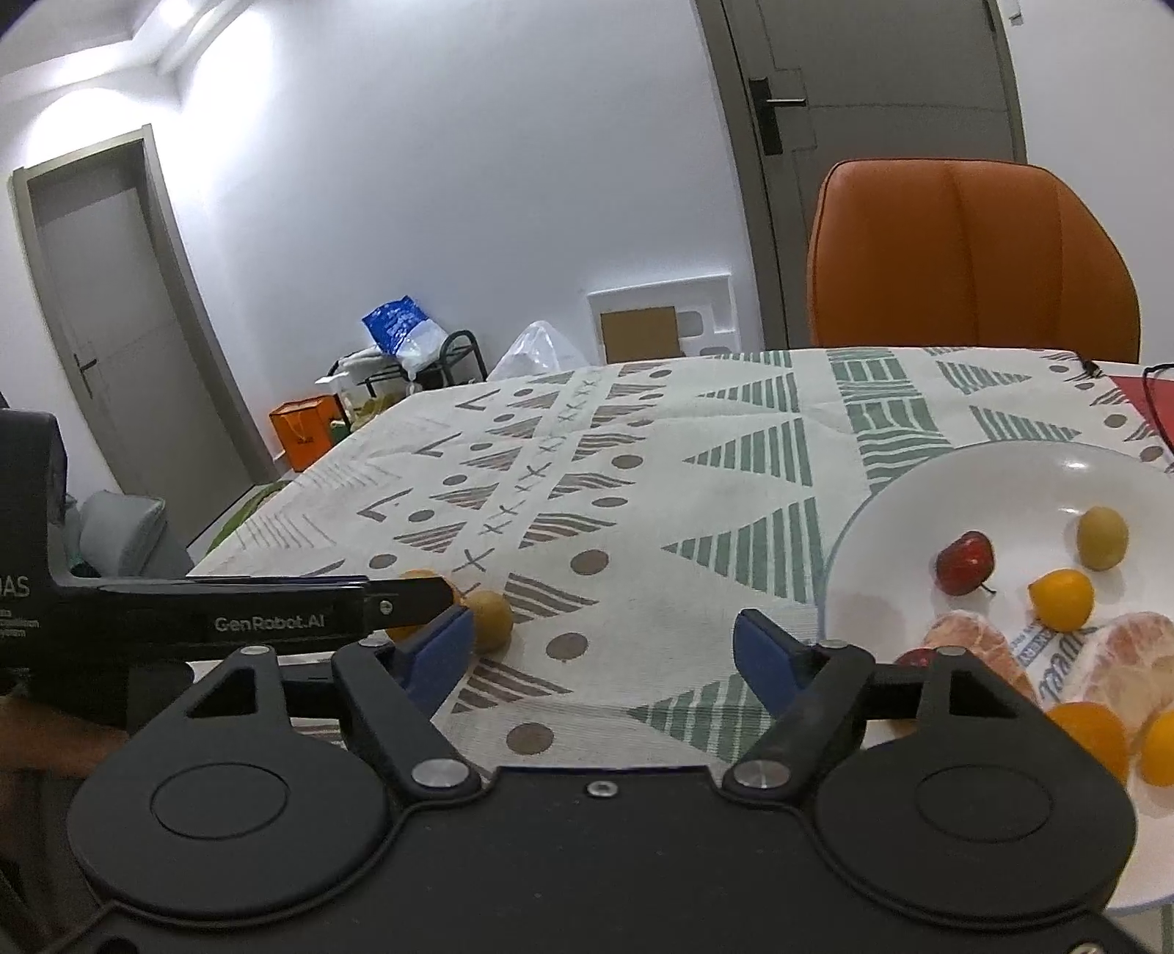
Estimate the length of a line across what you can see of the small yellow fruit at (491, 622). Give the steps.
True size ≈ 2.7 cm
Edge pixels: (485, 589), (497, 649)
Size in the image = √((497 − 485)² + (649 − 589)²) = 61 px
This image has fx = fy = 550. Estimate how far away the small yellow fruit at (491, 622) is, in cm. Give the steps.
Depth = focal length × true size / size in the image = 550 × 2.7 / 61 = 24.3 cm
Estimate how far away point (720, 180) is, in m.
1.395
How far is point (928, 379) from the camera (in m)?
0.343
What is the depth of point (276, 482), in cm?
250.9
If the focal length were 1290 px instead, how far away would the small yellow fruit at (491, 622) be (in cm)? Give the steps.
Depth = focal length × true size / size in the image = 1290 × 2.7 / 61 = 57.1 cm
